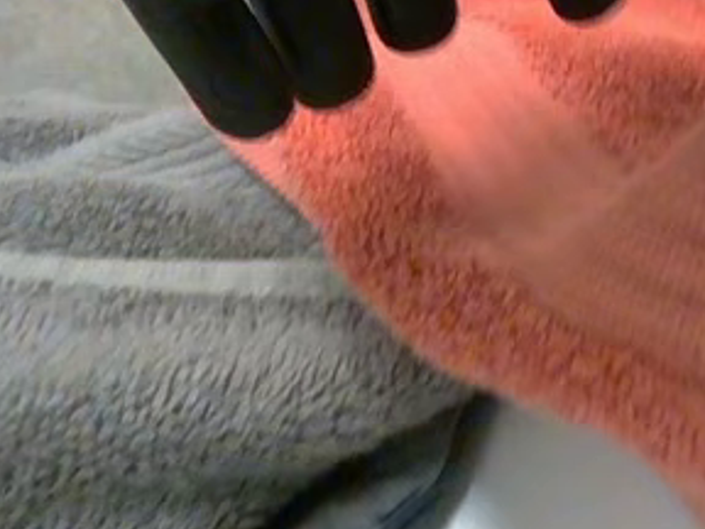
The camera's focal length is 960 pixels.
camera-to-surface at x=121, y=339 distance	187mm
true distance the grey towel located at x=3, y=410 to the surface at x=353, y=344	59mm
depth to the surface at x=446, y=417	188mm
the grey towel located at x=3, y=410 depth	164mm
the surface at x=223, y=302 distance from lens	201mm
farther from viewpoint the surface at x=353, y=344 vs the surface at x=145, y=199	the surface at x=145, y=199
